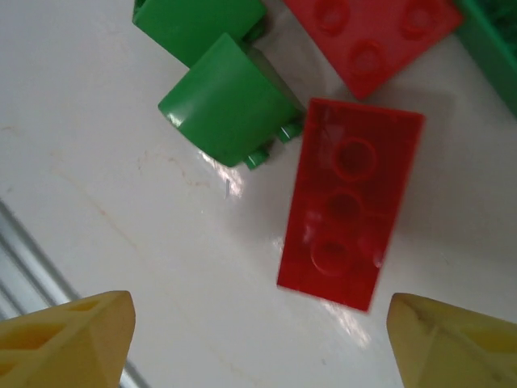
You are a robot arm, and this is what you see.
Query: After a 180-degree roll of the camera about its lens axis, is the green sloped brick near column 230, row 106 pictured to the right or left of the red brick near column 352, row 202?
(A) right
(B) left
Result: A
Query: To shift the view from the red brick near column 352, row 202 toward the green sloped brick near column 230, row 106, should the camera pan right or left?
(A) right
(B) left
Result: B
